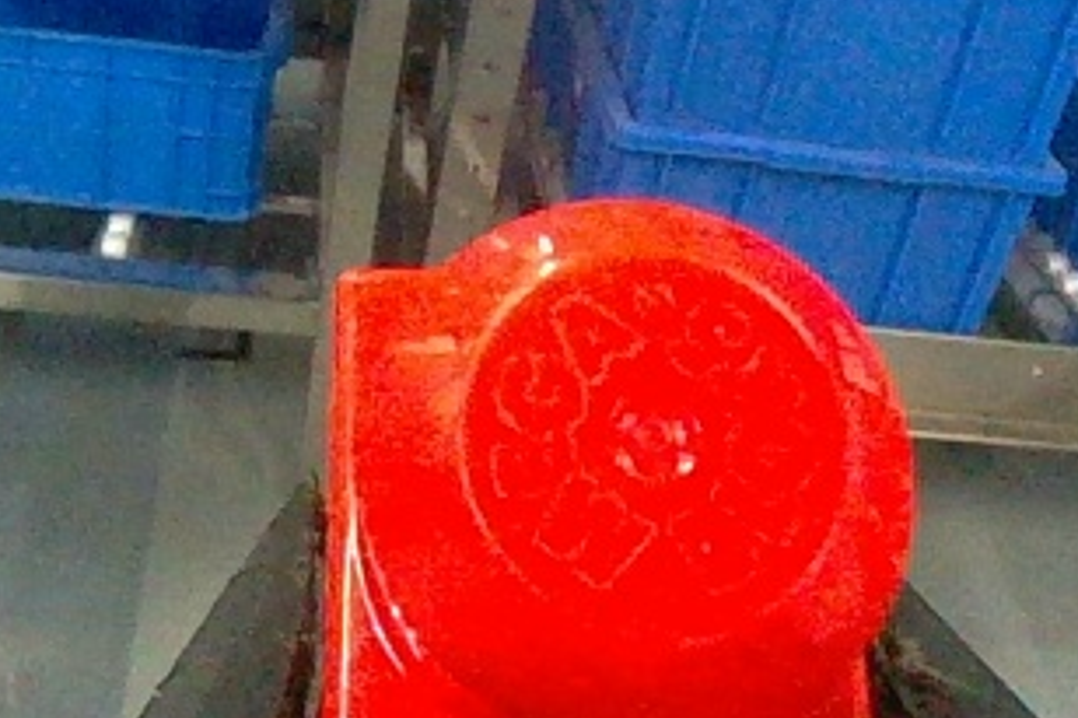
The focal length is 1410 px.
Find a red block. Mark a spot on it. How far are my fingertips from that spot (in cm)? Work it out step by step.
Where the fingertips would meet: pixel (546, 531), depth ≈ 10.1 cm
Red block: pixel (617, 516), depth ≈ 6.8 cm
Ahead = object depth - fingertip depth = 6.8 - 10.1 = -3.3 cm
Right of the fingertips ≈ 0.1 cm
Down from the fingertips ≈ -0.8 cm
Straight-line distance = sqrt(ahead^2 + right^2 + down^2) = sqrt((-3.3)^2 + 0.1^2 + (-0.8)^2) = 3.4 cm
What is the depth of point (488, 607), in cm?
6.8
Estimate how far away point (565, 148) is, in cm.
122.8
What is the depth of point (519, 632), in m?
0.067
